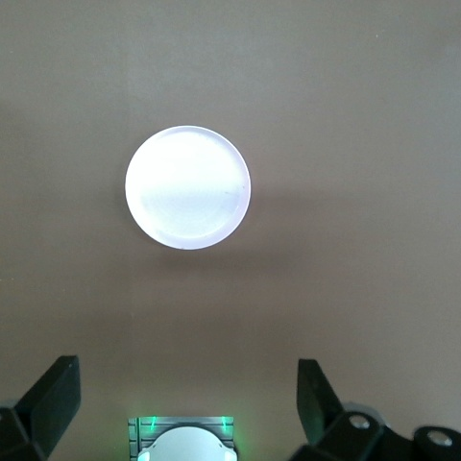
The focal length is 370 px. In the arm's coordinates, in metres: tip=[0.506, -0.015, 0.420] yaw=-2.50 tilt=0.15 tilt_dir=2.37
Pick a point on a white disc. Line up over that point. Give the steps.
White disc: pixel (187, 186)
Where the gripper would land: (200, 200)
Offset right in the image ≈ -0.017 m
Offset up in the image ≈ 0.022 m
Image right, in the arm's axes = (cos(yaw), sin(yaw)) = (cos(-2.50), sin(-2.50)) = (-0.801, -0.598)
Image up, in the arm's axes = (-sin(yaw), cos(yaw)) = (0.598, -0.801)
Move = offset right · image right + offset up · image up = -0.017 · (-0.801, -0.598) + 0.022 · (0.598, -0.801) = (0.027, -0.007) m
Goal = tip + move = (0.506, -0.015) + (0.027, -0.007) = (0.533, -0.022) m
Length of the move = √(0.027² + (-0.007)²) = 0.028 m
Lined up before moving (within 0.02 m)? 0.028 ≥ 0.02, so no
